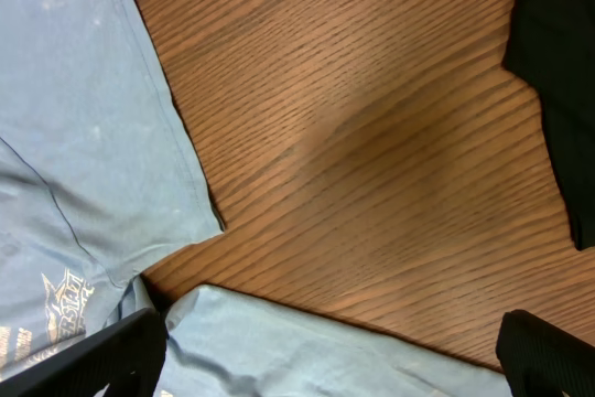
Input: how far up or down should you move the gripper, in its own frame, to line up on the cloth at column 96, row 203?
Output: 4.9 cm down
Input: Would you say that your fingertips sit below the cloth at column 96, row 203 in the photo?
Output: yes
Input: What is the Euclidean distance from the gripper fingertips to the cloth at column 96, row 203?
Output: 26.1 cm
